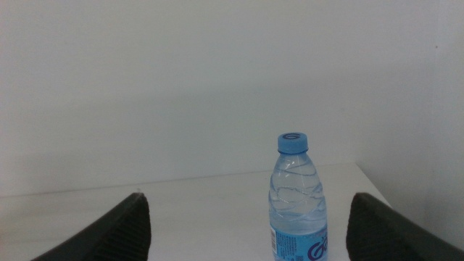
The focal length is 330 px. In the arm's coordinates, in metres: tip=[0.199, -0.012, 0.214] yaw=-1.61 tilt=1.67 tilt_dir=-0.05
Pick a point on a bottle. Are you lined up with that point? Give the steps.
Bottle: at (297, 199)
Where the gripper would land, going straight down: below the image
Error right in the image ≈ 0.052 m
Error up in the image ≈ 0.215 m
Image right, in the arm's axes = (cos(yaw), sin(yaw)) = (cos(-1.61), sin(-1.61)) = (-0.039, -0.999)
Image up, in the arm's axes = (-sin(yaw), cos(yaw)) = (0.999, -0.039)
Move = error right * image right + error up * image up = 0.052 * (-0.039, -0.999) + 0.215 * (0.999, -0.039) = (0.213, -0.060) m
New position = tip + move = (0.199, -0.012) + (0.213, -0.060) = (0.412, -0.072) m
Length of the move = sqrt(0.213^2 + (-0.060)^2) = 0.221 m
Lined up (within 0.02 m)? 0.221 >= 0.02, so no
